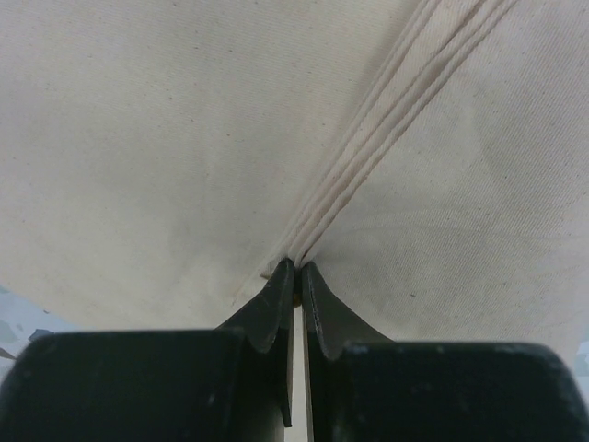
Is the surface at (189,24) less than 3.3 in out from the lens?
no
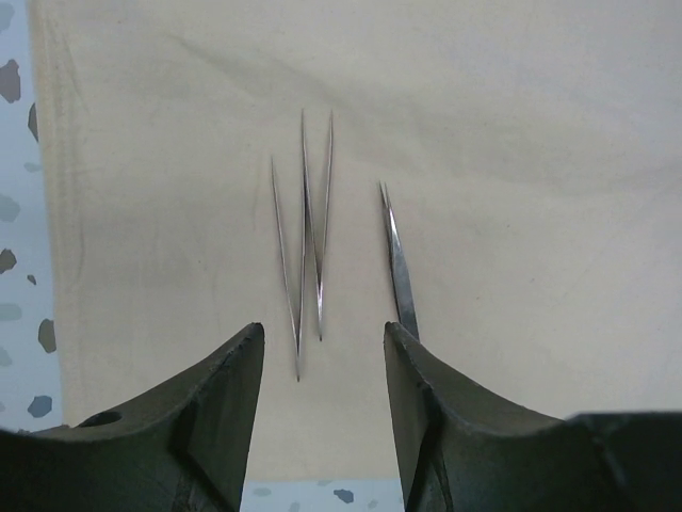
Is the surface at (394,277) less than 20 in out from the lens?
yes
